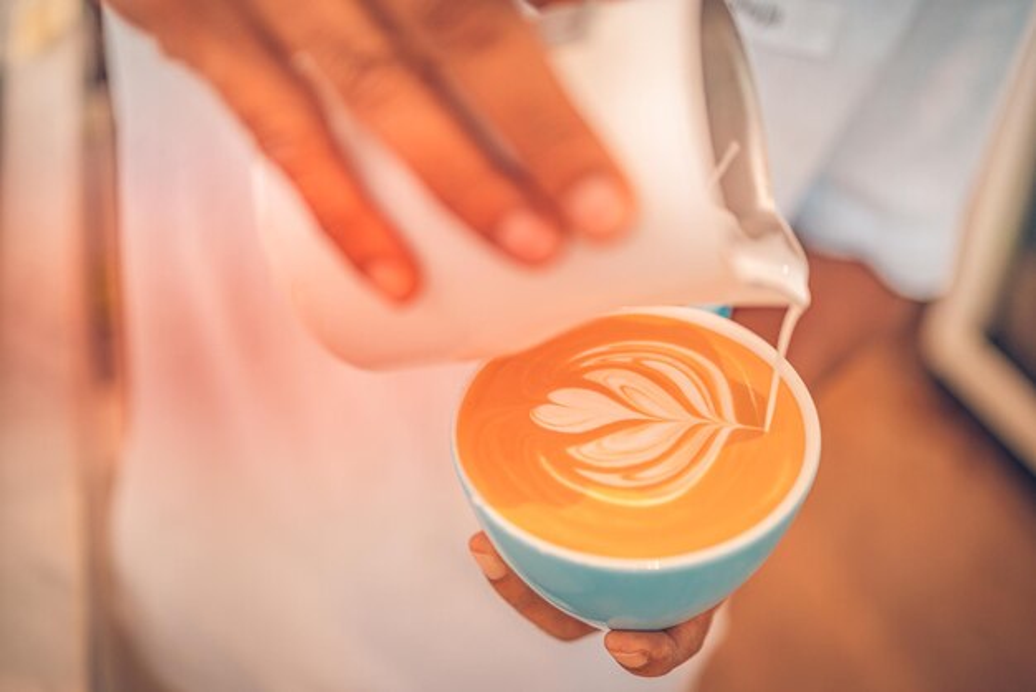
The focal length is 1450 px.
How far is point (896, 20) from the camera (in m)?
0.59
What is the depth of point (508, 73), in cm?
36.8
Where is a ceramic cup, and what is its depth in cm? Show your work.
Pixel: (656, 576)
Opposite edges: (553, 603), (818, 427)
Size in the image = √((818 − 553)² + (603 − 427)²) = 318 px
True size ≈ 9.2 cm
Distance = focal length × true size / size in the image = 1450 × 9.2 / 318 = 41.9 cm
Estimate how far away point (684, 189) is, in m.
0.36
